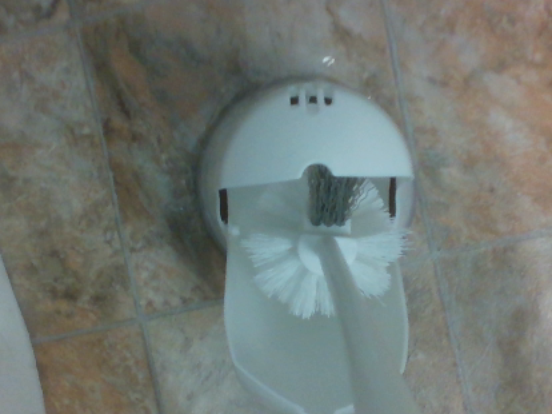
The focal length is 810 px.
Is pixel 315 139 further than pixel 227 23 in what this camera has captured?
No

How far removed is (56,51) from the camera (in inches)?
20.20

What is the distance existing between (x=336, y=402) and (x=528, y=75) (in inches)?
9.97

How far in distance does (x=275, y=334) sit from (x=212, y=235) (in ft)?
0.474

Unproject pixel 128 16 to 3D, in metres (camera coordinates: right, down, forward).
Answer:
(-0.093, -0.120, 0.510)

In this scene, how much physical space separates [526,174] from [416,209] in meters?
0.068

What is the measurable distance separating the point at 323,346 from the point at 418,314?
5.97 inches

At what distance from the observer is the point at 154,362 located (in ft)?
1.709

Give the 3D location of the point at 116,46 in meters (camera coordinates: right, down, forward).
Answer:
(-0.101, -0.102, 0.512)

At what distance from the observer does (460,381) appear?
1.705ft

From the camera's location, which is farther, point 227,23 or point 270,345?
point 227,23

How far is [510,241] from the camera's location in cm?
51.3

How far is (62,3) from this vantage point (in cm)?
51.1

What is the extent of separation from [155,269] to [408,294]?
0.532ft

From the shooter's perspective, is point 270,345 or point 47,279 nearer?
point 270,345

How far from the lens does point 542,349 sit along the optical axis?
0.517 meters

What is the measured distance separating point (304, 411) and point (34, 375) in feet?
0.753

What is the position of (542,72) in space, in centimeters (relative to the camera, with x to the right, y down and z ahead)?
(16.1, -8.1, 50.8)

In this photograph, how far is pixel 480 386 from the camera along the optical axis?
520 mm

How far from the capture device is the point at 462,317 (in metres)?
0.517

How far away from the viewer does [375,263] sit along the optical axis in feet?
1.309
